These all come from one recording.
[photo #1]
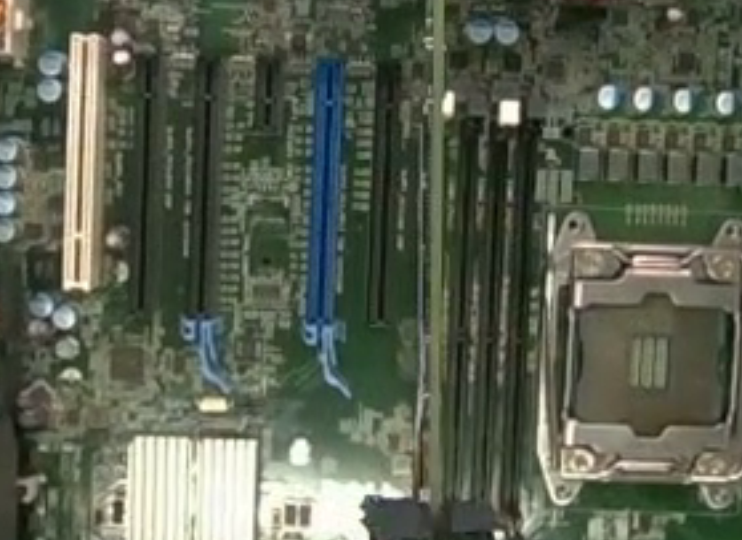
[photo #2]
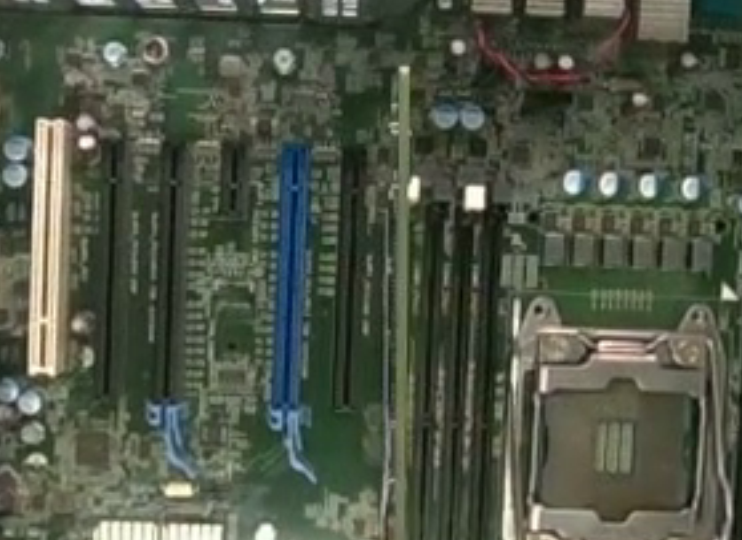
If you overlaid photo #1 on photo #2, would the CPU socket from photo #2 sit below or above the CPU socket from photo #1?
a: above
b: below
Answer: b
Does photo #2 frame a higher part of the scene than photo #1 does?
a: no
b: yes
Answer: b
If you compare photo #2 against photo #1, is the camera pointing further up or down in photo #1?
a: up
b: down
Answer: b
